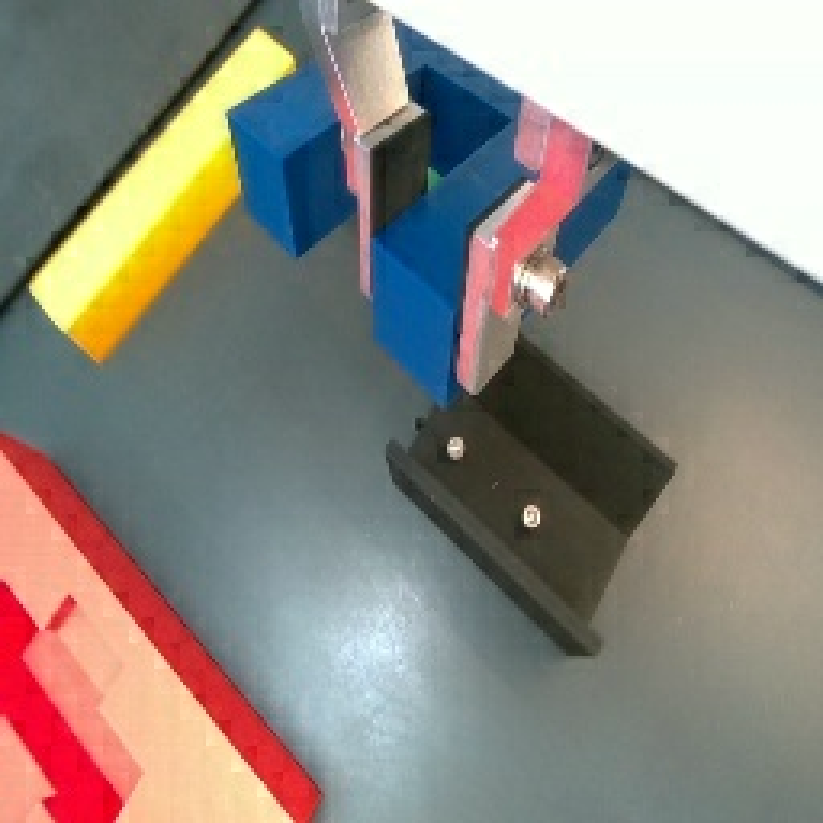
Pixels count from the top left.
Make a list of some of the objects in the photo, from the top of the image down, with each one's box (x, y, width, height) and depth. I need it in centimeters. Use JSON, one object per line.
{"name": "yellow block", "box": [29, 29, 267, 334], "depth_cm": 30.6}
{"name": "black plastic bracket", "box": [386, 338, 289, 318], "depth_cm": 28.4}

